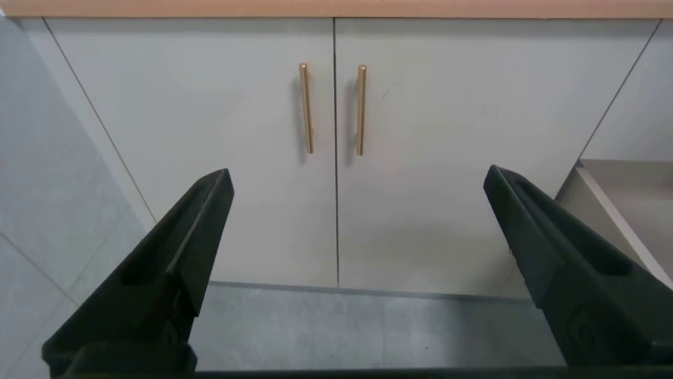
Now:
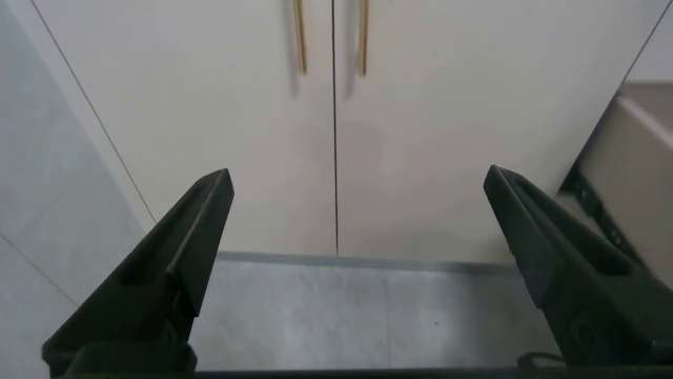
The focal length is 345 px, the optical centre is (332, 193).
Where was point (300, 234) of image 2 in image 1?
[305, 269]
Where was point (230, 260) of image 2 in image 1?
[241, 287]
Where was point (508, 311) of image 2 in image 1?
[492, 336]
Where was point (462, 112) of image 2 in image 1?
[445, 178]
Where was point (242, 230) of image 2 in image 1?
[253, 265]
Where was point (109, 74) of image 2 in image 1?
[144, 145]
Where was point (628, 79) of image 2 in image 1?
[584, 156]
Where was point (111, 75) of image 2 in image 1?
[146, 146]
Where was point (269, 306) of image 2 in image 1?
[277, 331]
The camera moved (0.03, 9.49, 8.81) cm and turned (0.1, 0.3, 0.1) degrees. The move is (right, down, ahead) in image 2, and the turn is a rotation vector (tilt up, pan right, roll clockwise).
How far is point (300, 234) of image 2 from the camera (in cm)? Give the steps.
Match in image 1: (305, 269)
Lens distortion: small
Without the rotation = (305, 269) rotated by (-0.1, -0.3, -0.1) degrees = (303, 270)
Parallax in y = 270 - 234 = 36 px
Pixels from centre = 270 - 193 = 77 px
Depth = (focal length × move down - pixels from centre × move ahead) / parallax = (345 × 9.49 - 77 × 8.81) / 36 = (3274.05 - 678.37) / 36 = 2595.68 / 36 = 72.1 cm
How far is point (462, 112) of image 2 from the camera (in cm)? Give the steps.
Match in image 1: (445, 178)
Lens distortion: small
Without the rotation = (445, 178) rotated by (-0.1, -0.3, -0.1) degrees = (443, 178)
Parallax in y = 178 - 112 = 66 px
Pixels from centre = 178 - 193 = -15 px
Depth = (focal length × move down - pixels from centre × move ahead) / parallax = (345 × 9.49 - (-15) × 8.81) / 66 = (3274.05 - (-132.15)) / 66 = 3406.2 / 66 = 51.6 cm
